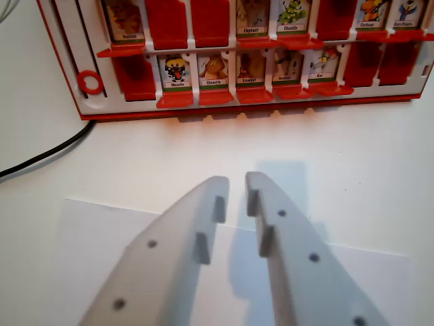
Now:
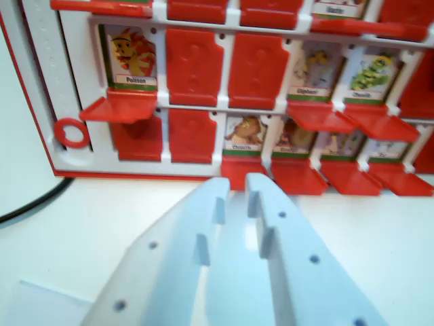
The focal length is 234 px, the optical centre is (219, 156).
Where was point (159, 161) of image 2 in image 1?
[155, 99]
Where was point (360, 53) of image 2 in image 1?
out of view
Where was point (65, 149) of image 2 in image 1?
[87, 97]
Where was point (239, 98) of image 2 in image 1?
[202, 39]
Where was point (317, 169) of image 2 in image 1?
[271, 91]
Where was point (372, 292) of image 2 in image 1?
[324, 180]
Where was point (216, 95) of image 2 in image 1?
[186, 39]
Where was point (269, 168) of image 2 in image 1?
[235, 95]
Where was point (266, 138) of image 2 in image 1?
[229, 70]
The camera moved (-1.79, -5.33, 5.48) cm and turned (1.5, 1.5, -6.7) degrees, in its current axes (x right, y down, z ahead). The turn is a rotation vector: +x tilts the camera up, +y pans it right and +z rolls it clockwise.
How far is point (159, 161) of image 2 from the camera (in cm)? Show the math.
In image 1: (155, 99)
Lens distortion: small
Without the rotation = (155, 99) rotated by (-1.5, -1.5, 6.7) degrees = (156, 98)
Shift in y = 98 - 161 = -63 px
Pixels from centre = 98 - 156 = -58 px
Depth = (focal length × move down - pixels from centre × move ahead) / shift = (234 × (-5.33) - (-58) × 5.48) / (-63) = (-1247.22 - (-317.84)) / (-63) = -929.38 / (-63) = 14.8 cm
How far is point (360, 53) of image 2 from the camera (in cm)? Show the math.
In image 1: out of view, so can't triangulate
Estimated depth ≈ 11.3 cm
